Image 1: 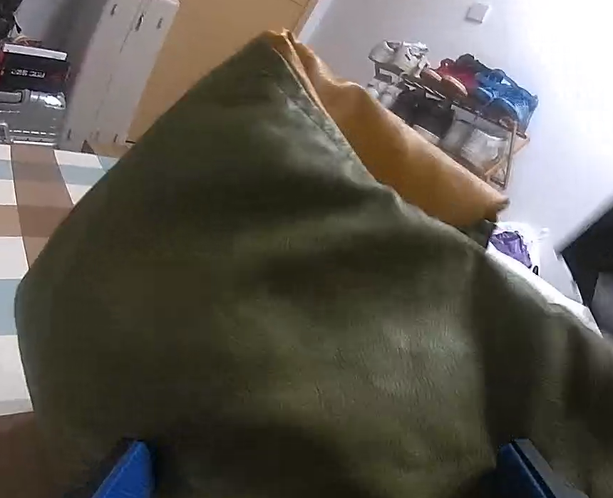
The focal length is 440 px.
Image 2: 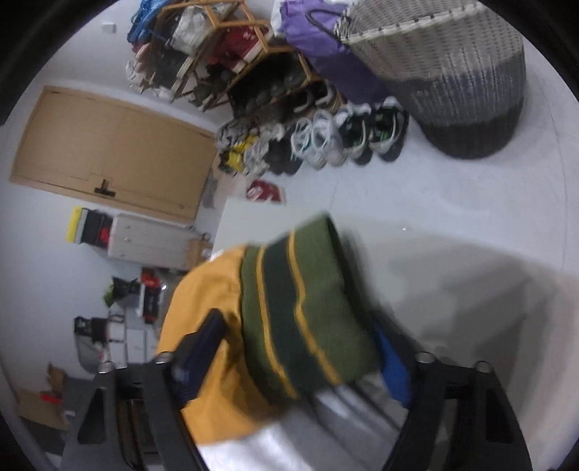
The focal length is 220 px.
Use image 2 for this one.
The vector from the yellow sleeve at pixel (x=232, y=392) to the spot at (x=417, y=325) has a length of 0.10 metres.
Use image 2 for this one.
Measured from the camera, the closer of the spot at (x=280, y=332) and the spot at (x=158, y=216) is the spot at (x=280, y=332).
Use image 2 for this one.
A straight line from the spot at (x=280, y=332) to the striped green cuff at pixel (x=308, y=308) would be 0.02 metres long.
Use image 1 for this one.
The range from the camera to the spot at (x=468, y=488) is 0.10 metres.
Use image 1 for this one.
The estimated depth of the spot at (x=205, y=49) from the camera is 1.93 metres.
